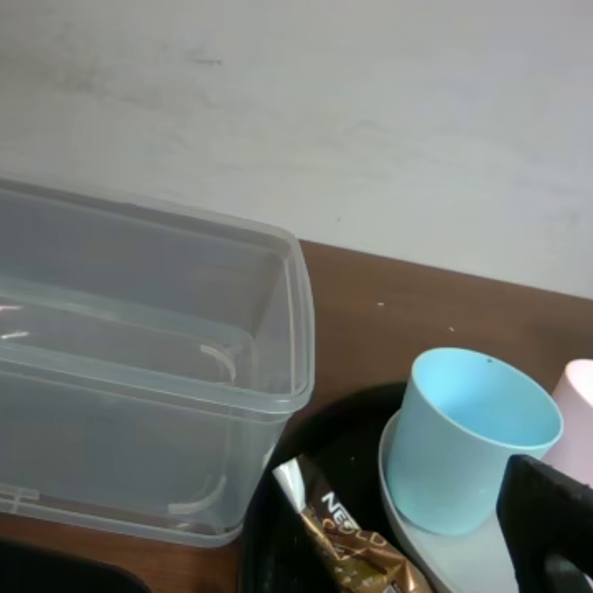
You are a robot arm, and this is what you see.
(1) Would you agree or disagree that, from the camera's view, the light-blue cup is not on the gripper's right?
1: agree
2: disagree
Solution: 2
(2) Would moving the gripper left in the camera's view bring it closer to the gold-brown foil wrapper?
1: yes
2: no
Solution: 2
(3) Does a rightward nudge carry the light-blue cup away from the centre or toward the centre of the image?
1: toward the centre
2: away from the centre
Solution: 2
